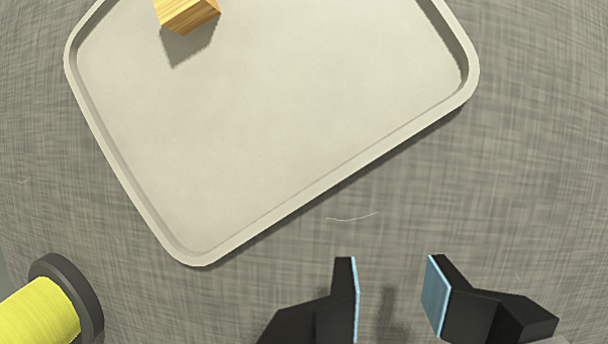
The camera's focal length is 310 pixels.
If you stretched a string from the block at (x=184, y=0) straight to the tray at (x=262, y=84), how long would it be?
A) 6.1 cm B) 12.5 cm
A
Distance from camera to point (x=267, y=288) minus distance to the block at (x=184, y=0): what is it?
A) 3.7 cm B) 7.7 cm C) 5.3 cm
C
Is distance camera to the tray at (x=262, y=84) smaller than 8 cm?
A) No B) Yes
A
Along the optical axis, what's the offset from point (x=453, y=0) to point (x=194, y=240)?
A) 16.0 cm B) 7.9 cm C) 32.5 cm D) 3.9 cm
D
